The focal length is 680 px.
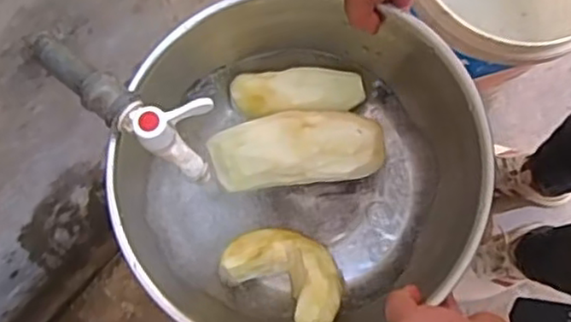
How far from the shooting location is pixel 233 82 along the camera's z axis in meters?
0.618

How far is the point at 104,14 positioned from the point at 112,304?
0.639 meters

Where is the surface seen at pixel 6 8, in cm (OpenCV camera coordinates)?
(-19.9, -10.8, 48.3)

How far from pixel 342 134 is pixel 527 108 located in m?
0.712

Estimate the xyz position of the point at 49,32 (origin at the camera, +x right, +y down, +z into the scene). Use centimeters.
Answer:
(-19.2, -10.4, 55.1)

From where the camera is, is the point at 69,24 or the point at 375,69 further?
the point at 375,69

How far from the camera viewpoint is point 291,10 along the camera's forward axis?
0.586 meters

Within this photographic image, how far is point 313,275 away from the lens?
553 millimetres

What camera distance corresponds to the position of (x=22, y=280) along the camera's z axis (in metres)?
0.871

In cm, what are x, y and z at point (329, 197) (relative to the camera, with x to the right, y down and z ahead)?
(4.0, 3.3, 61.5)

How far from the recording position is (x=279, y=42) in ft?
2.023

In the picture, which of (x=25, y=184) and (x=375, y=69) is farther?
(x=25, y=184)

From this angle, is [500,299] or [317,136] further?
[500,299]

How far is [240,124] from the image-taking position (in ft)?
1.991

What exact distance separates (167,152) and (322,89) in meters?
0.163

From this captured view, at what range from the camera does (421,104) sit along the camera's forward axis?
63.1 cm

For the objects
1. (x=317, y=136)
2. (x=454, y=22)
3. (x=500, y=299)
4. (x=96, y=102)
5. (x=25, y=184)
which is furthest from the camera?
(x=500, y=299)

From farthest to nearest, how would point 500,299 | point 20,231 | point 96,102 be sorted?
1. point 500,299
2. point 20,231
3. point 96,102

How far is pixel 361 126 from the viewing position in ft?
1.904

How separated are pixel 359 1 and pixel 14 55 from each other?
0.900 feet

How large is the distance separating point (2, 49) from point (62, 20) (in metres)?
0.061

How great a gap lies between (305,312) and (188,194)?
15.2cm

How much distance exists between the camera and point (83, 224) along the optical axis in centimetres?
90.6
